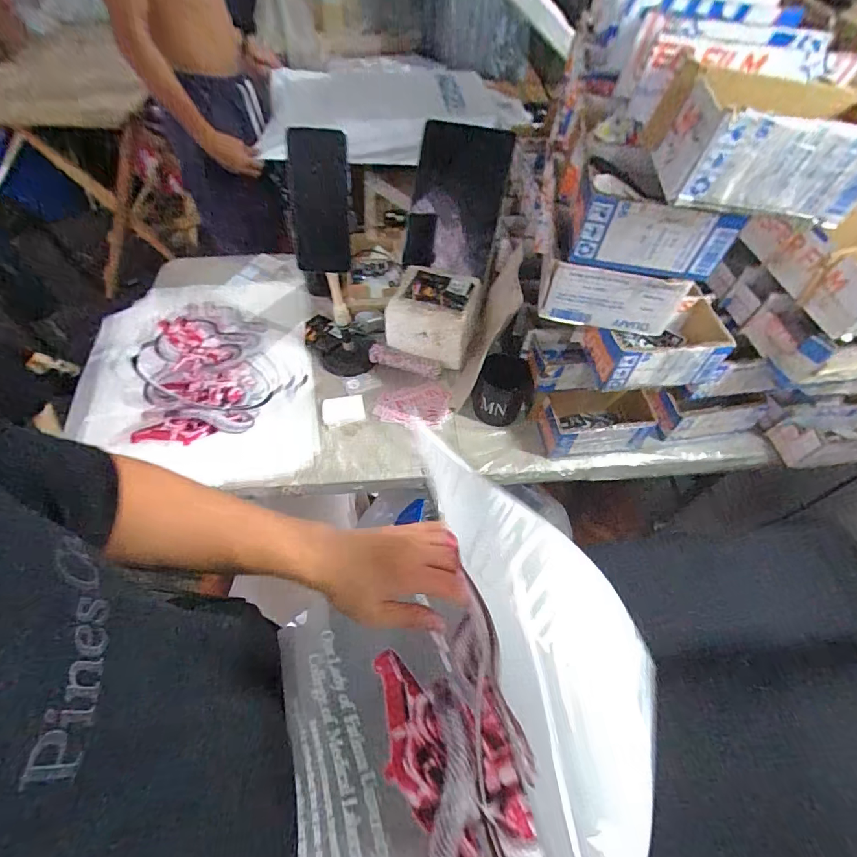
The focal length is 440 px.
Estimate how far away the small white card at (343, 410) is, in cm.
75.7
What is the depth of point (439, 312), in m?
0.74
